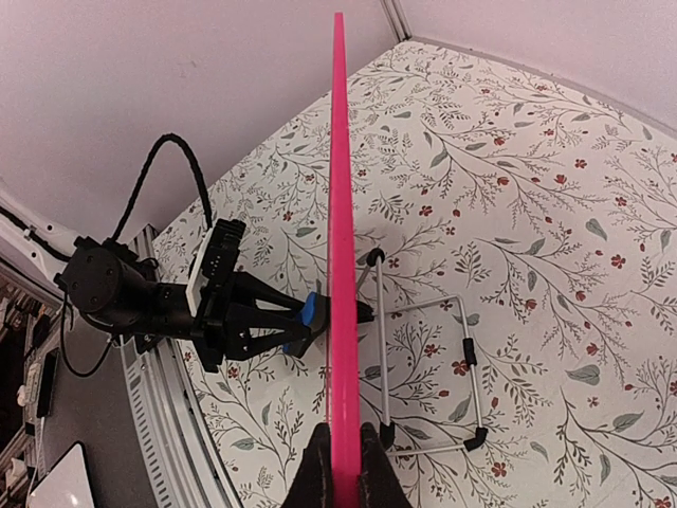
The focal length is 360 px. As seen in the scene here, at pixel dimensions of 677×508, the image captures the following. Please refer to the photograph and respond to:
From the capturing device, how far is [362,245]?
0.45 metres

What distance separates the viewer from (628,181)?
0.33m

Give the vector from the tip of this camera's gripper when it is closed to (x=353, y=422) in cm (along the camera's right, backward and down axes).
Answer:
(0.2, 2.0, -1.5)

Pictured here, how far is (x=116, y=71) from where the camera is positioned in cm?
51.0

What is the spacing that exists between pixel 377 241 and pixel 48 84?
2.082 feet

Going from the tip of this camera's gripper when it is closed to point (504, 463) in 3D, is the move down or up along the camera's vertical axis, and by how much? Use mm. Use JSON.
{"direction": "down", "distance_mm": 130}

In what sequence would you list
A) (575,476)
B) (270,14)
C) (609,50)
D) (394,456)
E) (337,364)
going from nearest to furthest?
(337,364) < (575,476) < (394,456) < (609,50) < (270,14)

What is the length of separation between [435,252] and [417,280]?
4.0 cm

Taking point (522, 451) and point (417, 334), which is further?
point (417, 334)

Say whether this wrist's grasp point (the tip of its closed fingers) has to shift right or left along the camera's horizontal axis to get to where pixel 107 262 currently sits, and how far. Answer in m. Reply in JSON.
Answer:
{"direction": "left", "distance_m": 0.200}

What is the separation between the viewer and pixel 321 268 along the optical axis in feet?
1.48

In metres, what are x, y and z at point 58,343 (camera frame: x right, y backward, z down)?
(-0.663, -0.650, 0.214)

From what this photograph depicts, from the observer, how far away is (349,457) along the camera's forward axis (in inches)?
2.71

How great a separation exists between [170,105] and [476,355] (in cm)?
65.8

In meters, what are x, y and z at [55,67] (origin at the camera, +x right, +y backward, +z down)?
(-0.503, -0.438, -0.326)

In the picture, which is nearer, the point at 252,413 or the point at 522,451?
the point at 522,451

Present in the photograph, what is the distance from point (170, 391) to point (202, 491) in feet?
0.50

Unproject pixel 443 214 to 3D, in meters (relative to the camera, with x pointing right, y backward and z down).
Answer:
(0.124, -0.420, -0.045)

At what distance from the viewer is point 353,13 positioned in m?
0.68

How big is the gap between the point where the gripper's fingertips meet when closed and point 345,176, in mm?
80

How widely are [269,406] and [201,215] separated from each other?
0.40 meters

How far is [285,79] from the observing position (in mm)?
695

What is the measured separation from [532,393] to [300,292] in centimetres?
28.9

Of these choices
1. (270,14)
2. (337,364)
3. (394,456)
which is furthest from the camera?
(270,14)

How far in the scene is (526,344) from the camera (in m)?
0.30

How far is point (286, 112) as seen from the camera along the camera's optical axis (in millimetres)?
740

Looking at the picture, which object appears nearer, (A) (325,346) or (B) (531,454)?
(B) (531,454)
